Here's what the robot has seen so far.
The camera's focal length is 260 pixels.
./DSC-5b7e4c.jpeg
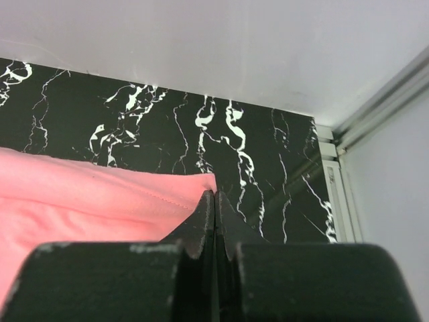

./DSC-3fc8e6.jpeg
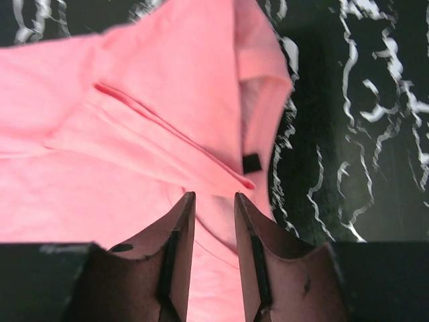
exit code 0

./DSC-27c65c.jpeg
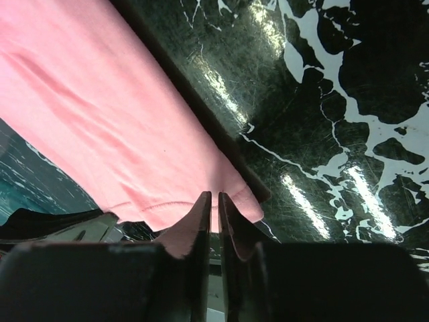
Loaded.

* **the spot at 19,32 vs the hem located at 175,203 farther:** the hem located at 175,203
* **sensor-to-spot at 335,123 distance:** 107 mm
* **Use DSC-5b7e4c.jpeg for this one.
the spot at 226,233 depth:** 87 mm
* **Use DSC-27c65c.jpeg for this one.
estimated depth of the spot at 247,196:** 161 mm
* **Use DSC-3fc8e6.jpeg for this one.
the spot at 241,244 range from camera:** 111 mm
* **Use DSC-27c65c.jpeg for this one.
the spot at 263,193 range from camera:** 161 mm
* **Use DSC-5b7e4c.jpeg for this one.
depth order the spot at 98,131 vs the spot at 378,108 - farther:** the spot at 378,108
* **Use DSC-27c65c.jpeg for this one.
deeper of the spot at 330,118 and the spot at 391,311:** the spot at 330,118
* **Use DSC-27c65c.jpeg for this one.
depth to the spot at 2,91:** 207 mm
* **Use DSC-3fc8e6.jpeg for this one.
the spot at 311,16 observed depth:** 195 mm
